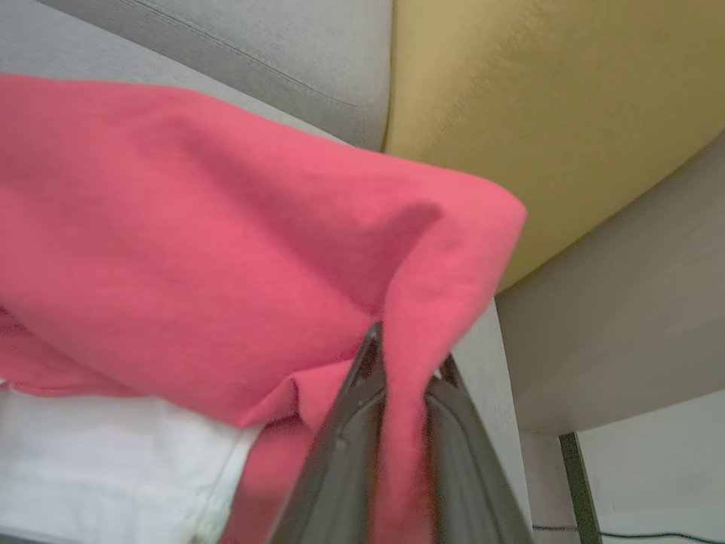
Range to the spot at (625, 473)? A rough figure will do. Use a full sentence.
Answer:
The camera sees the spot at (625, 473) at a depth of 658mm.
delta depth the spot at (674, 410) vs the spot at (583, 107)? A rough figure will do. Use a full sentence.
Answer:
Along the optical axis, the spot at (674, 410) lies beyond the spot at (583, 107) by 229mm.
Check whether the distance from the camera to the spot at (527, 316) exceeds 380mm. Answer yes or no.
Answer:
Yes
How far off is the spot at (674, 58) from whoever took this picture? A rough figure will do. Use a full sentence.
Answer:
In camera coordinates, the spot at (674, 58) has a depth of 334mm.
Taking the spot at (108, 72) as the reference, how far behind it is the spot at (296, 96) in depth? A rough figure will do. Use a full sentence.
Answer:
Seen from the camera, the spot at (296, 96) lies further off than the spot at (108, 72) by about 170mm.
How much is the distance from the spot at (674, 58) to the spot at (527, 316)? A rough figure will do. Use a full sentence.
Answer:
distance from the spot at (674, 58) to the spot at (527, 316) is roughly 381mm
